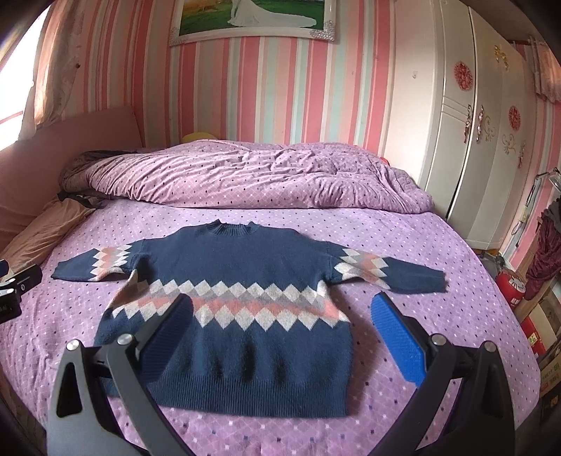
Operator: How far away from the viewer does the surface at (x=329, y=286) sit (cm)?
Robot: about 53.8 cm
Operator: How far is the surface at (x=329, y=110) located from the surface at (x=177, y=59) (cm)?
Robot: about 136.1 cm
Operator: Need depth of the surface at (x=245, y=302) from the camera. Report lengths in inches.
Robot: about 18.1 in
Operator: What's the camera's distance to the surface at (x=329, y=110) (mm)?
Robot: about 1499 mm
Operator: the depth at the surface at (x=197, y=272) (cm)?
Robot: about 53.5 cm
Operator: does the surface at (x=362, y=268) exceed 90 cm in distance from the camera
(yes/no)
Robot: no
